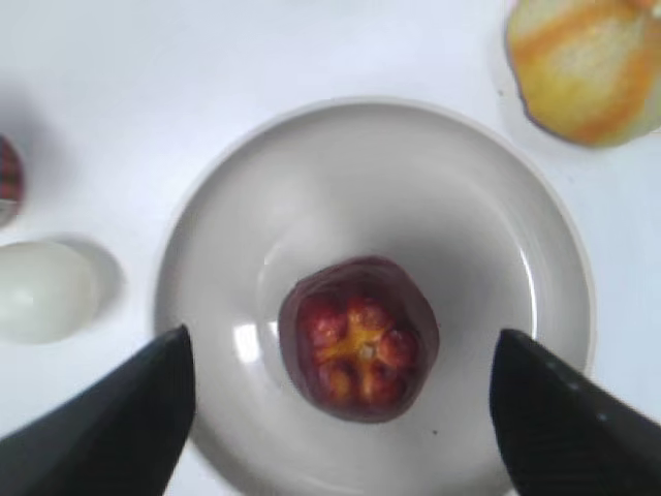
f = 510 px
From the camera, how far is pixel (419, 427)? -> 266 mm
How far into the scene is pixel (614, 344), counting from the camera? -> 272 mm
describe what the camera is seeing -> A pale grey dish sits on a white surface with a dark red, lobed, fruit-like item in it. Around it are a smooth white rounded object and part of a dark red item on the left, plus a yellow and orange piece at the top right. Two dark gripper fingers reach in from the bottom corners.
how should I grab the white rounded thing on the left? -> gently, from both sides, it could roll
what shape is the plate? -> It's round with a raised rim.
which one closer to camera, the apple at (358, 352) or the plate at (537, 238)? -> The apple
